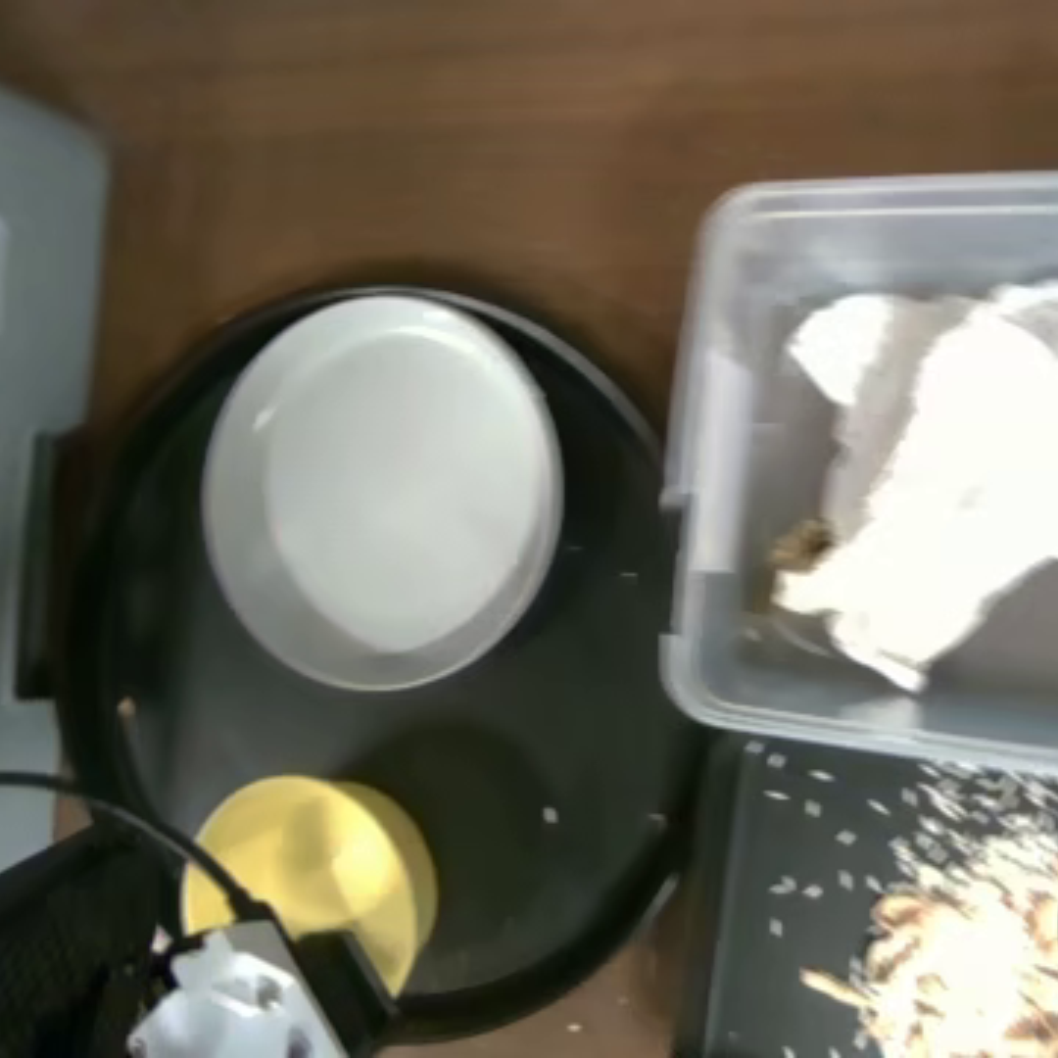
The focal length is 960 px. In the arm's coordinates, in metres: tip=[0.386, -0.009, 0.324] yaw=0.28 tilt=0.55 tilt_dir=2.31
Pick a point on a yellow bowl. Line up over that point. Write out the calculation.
Yellow bowl: pixel (312, 839)
Spot straight below the gripper: (806, 654)
Error right in the image ≈ -0.237 m
Error up in the image ≈ -0.097 m
Image right, in the arm's axes = (cos(yaw), sin(yaw)) = (cos(0.28), sin(0.28)) = (0.961, 0.276)
Image up, in the arm's axes = (-sin(yaw), cos(yaw)) = (-0.276, 0.961)
Move = error right × image right + error up × image up = -0.237 × (0.961, 0.276) + (-0.097) × (-0.276, 0.961) = (-0.201, -0.159) m
Target = tip + move = (0.386, -0.009) + (-0.201, -0.159) = (0.185, -0.168) m
Distance to move = √((-0.201)² + (-0.159)²) = 0.256 m
Lined up already (within 0.02 m)? 0.256 ≥ 0.02, so no
